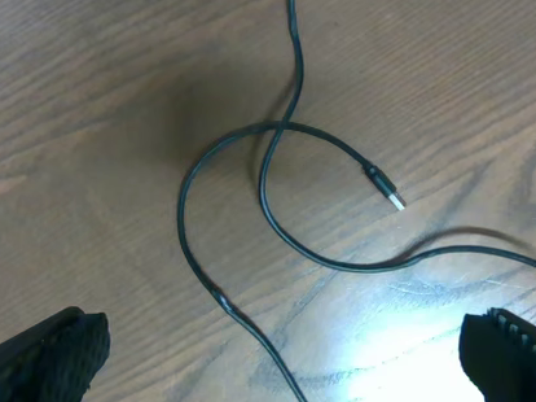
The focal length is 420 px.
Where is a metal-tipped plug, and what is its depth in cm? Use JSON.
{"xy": [379, 179], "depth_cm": 29.5}
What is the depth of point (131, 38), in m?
0.321
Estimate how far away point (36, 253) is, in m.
0.308
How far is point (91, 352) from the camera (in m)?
0.102
